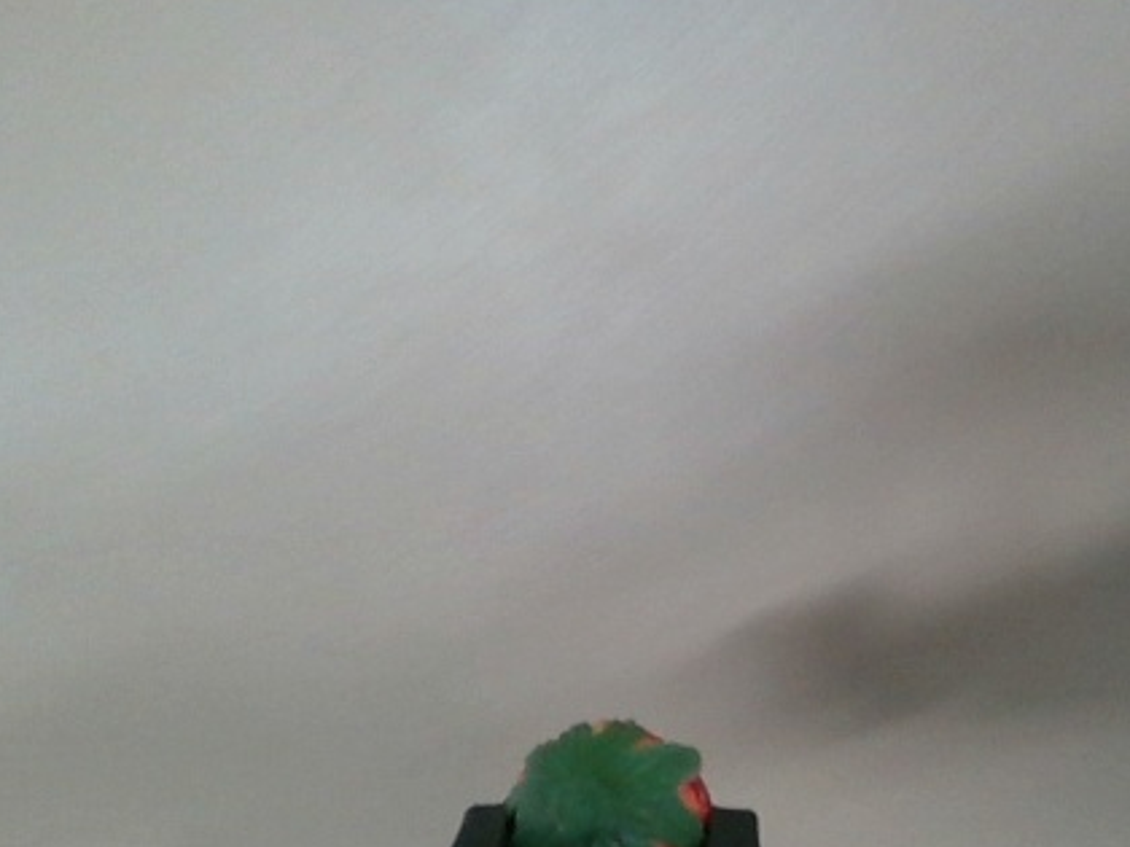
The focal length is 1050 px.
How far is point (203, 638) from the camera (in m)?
0.266
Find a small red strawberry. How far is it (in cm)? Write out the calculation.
Position in the image: (609, 808)
Opposite edges: (512, 837), (708, 821)
Apparent size = sqrt((708 - 512)^2 + (837 - 821)^2) = 197 px
True size: about 2.8 cm
Distance from the camera = focal length * true size / apparent size = 1050 * 2.8 / 197 = 14.9 cm
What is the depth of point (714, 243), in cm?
21.5
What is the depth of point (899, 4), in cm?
19.7
